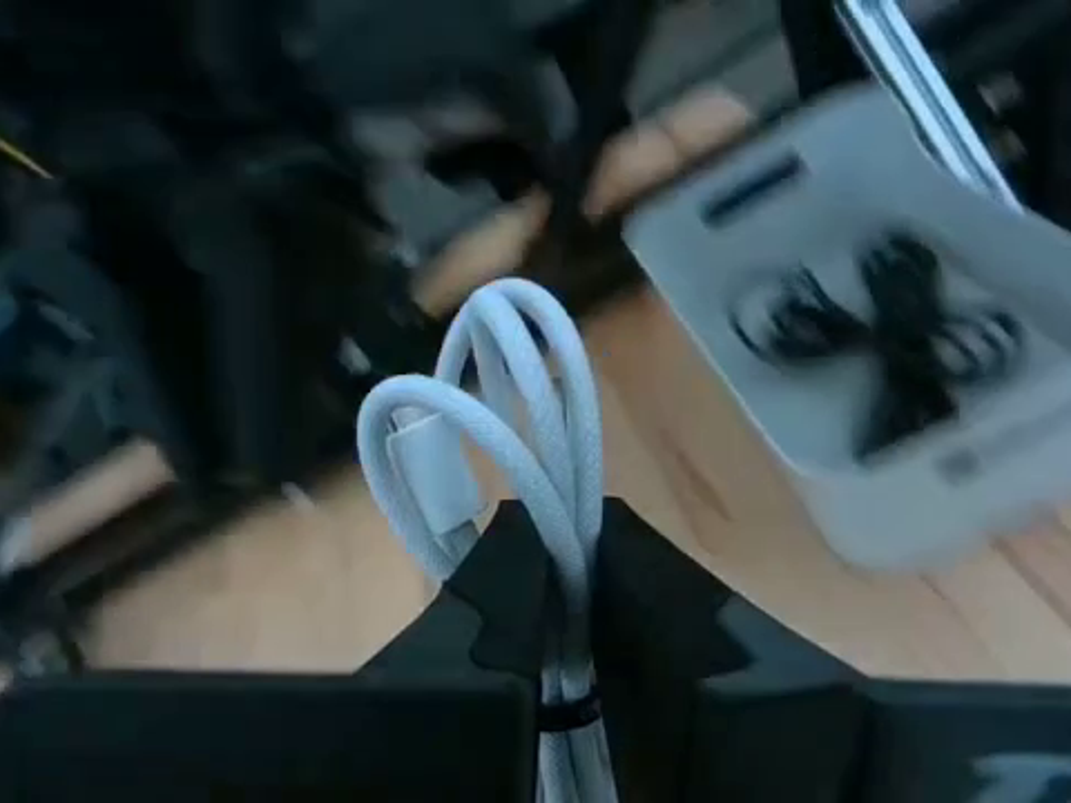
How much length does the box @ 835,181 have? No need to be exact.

Roughly 8 inches.

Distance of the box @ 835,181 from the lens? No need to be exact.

14 inches from the camera.

